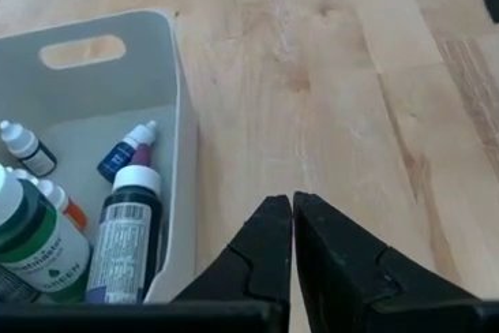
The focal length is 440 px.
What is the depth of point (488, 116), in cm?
27.1
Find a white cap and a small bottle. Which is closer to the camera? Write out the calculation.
White cap: at (141, 176), depth ≈ 25.1 cm
Small bottle: at (34, 156), depth ≈ 28.2 cm
Comparison: 25.1 < 28.2
Closer: white cap
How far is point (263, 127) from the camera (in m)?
0.30
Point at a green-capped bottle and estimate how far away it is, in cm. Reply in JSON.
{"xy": [11, 220], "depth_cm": 18.6}
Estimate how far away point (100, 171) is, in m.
0.28
